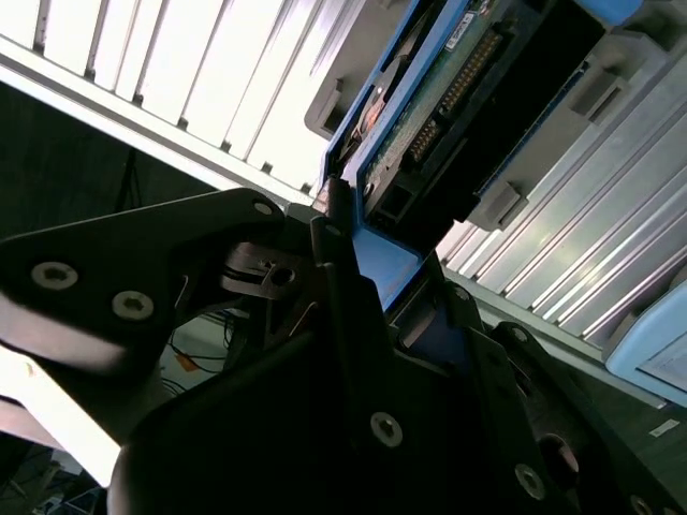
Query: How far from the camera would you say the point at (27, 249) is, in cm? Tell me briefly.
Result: That's 7.1 cm.
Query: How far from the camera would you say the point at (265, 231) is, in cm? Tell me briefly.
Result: That's 10.8 cm.
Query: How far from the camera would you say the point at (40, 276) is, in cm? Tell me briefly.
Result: That's 6.8 cm.
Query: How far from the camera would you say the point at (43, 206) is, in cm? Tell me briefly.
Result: That's 130.4 cm.
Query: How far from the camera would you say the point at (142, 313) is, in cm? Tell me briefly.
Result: That's 7.1 cm.
